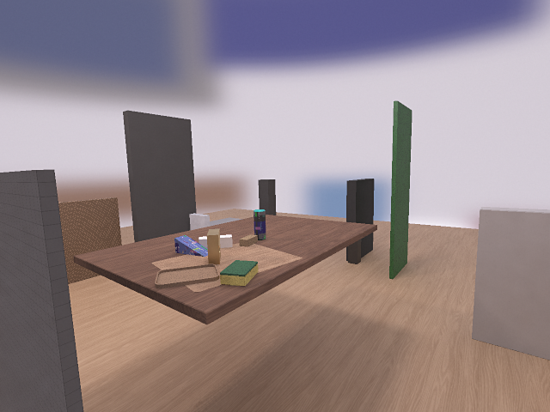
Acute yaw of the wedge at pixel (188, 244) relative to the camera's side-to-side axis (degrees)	27
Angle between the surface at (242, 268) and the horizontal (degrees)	1
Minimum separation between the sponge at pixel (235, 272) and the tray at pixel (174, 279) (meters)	0.021
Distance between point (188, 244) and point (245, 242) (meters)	0.222
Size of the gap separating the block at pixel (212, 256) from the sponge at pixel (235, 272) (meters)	0.091
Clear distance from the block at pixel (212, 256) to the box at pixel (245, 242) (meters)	0.137
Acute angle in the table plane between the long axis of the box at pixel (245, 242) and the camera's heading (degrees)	25
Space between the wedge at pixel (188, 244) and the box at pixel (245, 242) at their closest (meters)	0.122
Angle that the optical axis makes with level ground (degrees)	7
